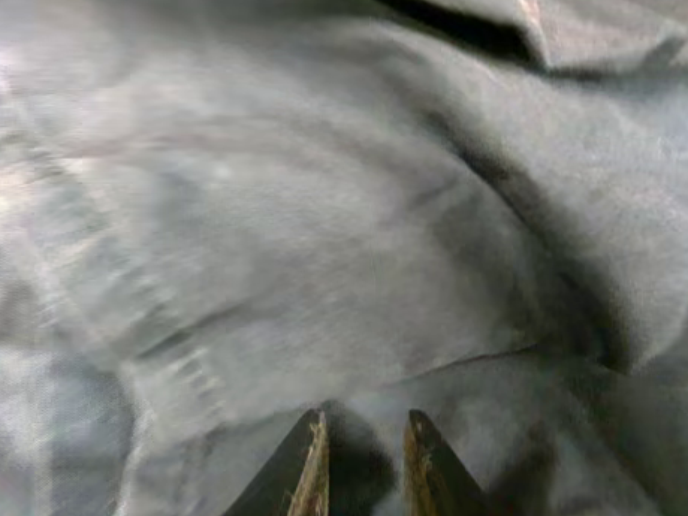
Quick one: depth of the spot at pixel [202, 111]?
Answer: 12.5 cm
the camera and the spot at pixel [112, 29] more than 20 cm apart?
Answer: no
Which sits in front relative to the camera, the spot at pixel [673, 275] or the spot at pixel [17, 401]?
Answer: the spot at pixel [17, 401]
